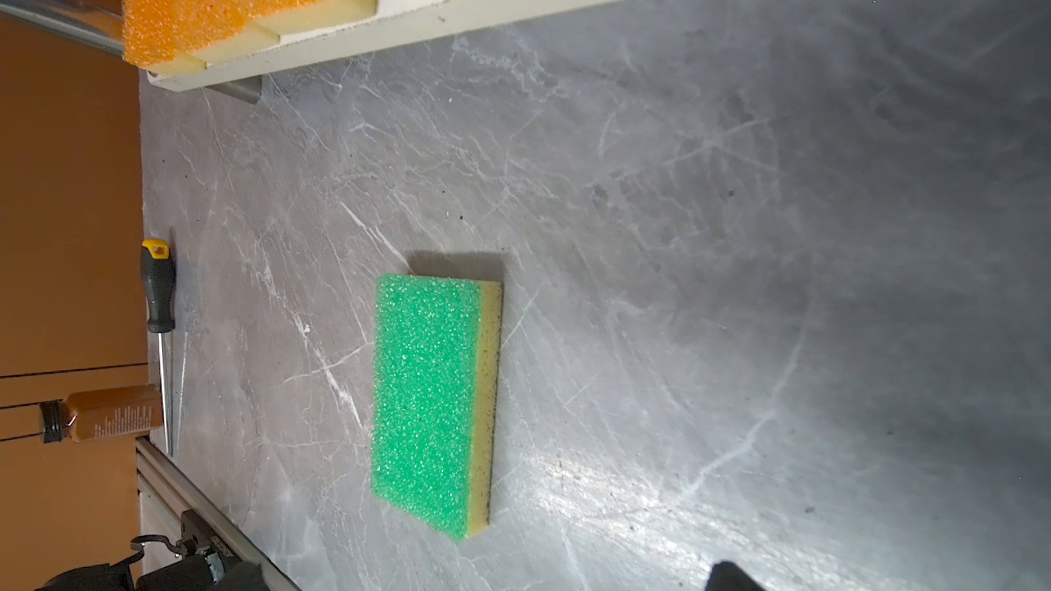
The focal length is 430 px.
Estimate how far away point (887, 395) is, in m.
0.123
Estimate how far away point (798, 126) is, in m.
0.131
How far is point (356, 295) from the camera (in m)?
0.277
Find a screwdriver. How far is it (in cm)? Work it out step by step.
Location: (158, 283)
Opposite edges: (156, 239), (169, 455)
Size in the image = √((169 - 156)² + (455 - 239)²) = 216 px
Real size ≈ 24.5 cm
Depth = focal length × real size / size in the image = 430 × 24.5 / 216 = 48.8 cm
